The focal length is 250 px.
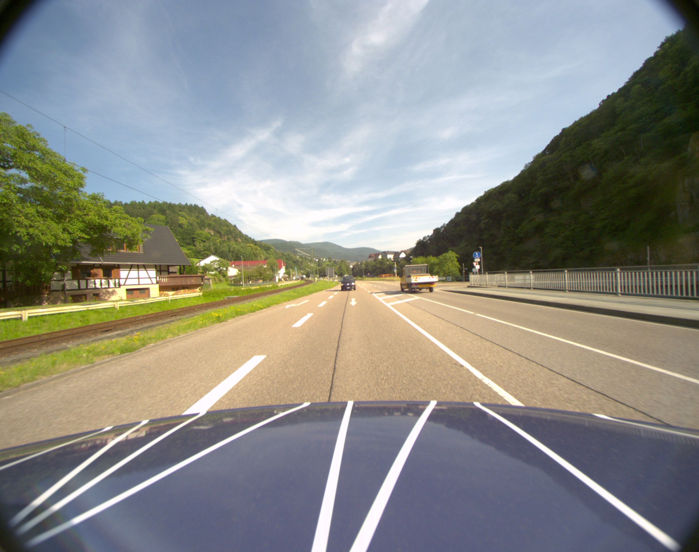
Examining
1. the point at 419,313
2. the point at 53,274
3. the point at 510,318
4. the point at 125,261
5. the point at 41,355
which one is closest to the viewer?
the point at 41,355

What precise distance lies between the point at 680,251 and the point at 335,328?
92.1 meters

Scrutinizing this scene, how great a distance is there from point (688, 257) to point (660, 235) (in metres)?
12.0

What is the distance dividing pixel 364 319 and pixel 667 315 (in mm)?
8901

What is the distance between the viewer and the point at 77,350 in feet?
19.7

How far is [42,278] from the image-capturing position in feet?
60.6

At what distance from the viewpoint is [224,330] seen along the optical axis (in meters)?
8.53

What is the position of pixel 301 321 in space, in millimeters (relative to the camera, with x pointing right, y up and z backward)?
(-1994, -1708, -9889)

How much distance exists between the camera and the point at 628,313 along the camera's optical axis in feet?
24.7

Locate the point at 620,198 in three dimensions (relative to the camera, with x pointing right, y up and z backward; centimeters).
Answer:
(7992, 2365, -7269)

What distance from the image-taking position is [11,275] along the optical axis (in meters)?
19.8

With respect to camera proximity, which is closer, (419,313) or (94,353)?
(94,353)

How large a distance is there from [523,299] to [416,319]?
6561 millimetres

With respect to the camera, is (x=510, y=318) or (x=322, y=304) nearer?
(x=510, y=318)

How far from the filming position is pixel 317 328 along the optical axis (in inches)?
325

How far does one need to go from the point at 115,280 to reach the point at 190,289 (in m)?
8.19

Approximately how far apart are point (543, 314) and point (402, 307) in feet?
18.9

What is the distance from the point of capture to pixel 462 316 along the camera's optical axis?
9.43 m

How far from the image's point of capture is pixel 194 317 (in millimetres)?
10401

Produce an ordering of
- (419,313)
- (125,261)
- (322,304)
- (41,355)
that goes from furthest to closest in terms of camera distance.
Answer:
(125,261)
(322,304)
(419,313)
(41,355)

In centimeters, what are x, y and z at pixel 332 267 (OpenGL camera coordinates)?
(-527, 310, -6879)

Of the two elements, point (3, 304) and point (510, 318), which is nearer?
point (510, 318)

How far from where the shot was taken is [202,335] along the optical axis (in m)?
7.79
